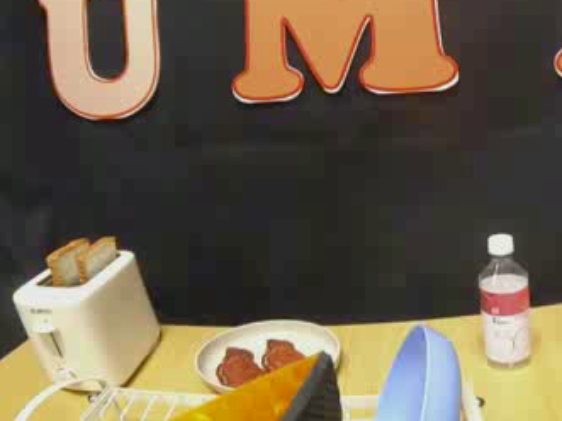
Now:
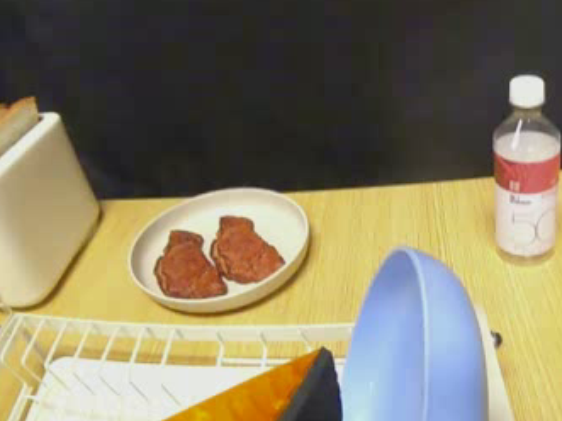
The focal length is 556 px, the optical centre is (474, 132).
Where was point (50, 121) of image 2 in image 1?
[126, 257]
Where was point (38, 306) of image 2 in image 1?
[123, 388]
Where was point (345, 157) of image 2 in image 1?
[363, 300]
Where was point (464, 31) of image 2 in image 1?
[456, 203]
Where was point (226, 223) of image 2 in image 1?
[272, 343]
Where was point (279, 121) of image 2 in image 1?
[309, 270]
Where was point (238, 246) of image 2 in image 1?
[283, 361]
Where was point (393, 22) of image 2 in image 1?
[400, 193]
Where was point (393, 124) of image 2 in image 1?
[402, 274]
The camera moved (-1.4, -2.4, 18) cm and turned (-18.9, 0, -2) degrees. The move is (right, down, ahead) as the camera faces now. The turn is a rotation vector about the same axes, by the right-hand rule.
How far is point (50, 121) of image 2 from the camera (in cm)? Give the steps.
Same point in image 1: (126, 257)
Lens distortion: too large to triangulate
Depth by eye ≈ 45.6 cm
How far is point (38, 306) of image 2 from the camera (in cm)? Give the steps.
Same point in image 1: (123, 388)
Lens distortion: too large to triangulate
Depth by eye ≈ 39.8 cm
